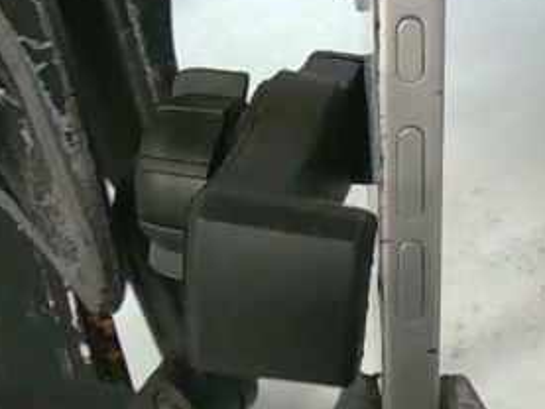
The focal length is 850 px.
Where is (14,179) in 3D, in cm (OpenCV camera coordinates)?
(-4.4, -0.4, 15.8)

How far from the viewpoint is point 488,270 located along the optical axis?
40.3 cm

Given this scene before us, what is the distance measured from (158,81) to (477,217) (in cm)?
29.1

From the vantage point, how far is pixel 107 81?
15.6cm

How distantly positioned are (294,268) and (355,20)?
39.9 centimetres

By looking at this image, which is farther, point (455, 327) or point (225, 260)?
point (455, 327)

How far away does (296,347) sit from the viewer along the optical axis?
0.408ft

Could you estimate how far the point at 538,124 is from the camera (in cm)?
45.2

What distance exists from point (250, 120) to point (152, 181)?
0.065 feet

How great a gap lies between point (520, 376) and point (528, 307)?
36 mm

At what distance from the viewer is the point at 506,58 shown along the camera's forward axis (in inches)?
18.89

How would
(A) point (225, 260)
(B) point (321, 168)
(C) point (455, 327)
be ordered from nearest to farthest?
(A) point (225, 260), (B) point (321, 168), (C) point (455, 327)

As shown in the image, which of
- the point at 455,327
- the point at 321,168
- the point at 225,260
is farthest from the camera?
the point at 455,327

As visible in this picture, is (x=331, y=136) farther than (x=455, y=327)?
No

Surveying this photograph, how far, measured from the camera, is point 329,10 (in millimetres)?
504

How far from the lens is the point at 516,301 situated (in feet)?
1.285

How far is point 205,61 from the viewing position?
19.10 inches

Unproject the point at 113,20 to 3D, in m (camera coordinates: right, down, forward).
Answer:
(-0.026, -0.031, 0.155)

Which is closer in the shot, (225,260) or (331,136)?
(225,260)

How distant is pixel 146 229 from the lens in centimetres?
15.1

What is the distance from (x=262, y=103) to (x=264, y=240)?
0.130 ft

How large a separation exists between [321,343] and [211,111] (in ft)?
0.162

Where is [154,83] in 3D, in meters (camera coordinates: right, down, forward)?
(-0.020, -0.021, 0.157)
